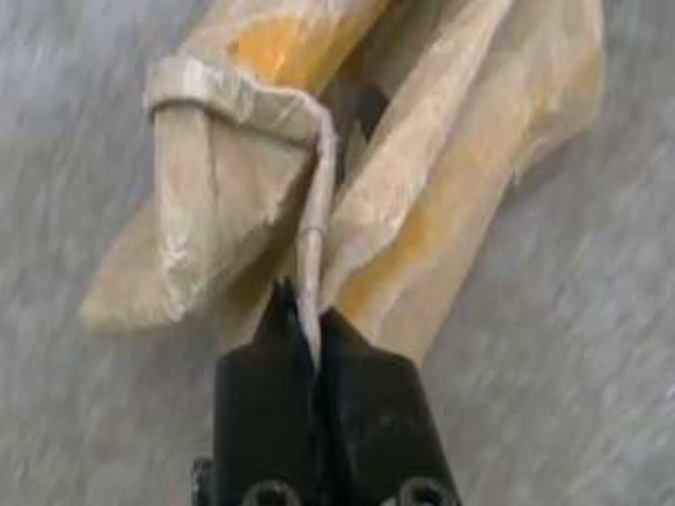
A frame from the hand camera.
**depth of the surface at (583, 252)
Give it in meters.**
0.228 meters.

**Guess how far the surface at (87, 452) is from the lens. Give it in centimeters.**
17.9 centimeters.

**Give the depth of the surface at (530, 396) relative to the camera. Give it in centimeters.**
21.4 centimeters.

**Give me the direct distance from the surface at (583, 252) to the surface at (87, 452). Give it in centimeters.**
15.5 centimeters.

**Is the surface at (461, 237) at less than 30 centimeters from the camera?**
Yep.

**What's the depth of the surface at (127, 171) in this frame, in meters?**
0.201 meters.

